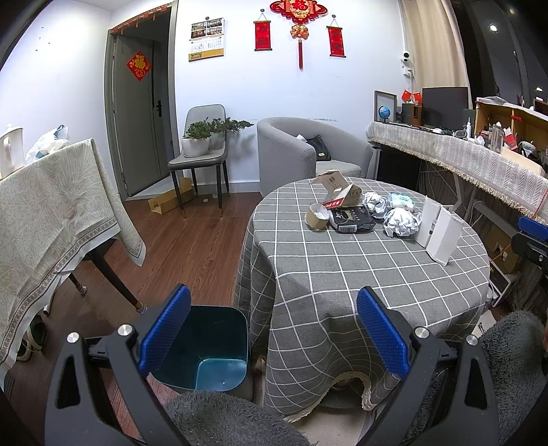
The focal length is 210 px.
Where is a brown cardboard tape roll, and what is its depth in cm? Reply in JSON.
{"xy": [317, 217], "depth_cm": 31.7}
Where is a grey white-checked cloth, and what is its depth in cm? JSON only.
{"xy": [343, 274], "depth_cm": 23.8}
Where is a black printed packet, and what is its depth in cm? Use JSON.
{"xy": [351, 221], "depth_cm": 31.8}
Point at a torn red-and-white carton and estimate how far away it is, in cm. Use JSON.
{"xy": [339, 192], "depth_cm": 34.8}
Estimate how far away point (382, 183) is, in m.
0.550
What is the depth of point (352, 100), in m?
1.499
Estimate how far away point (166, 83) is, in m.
2.097
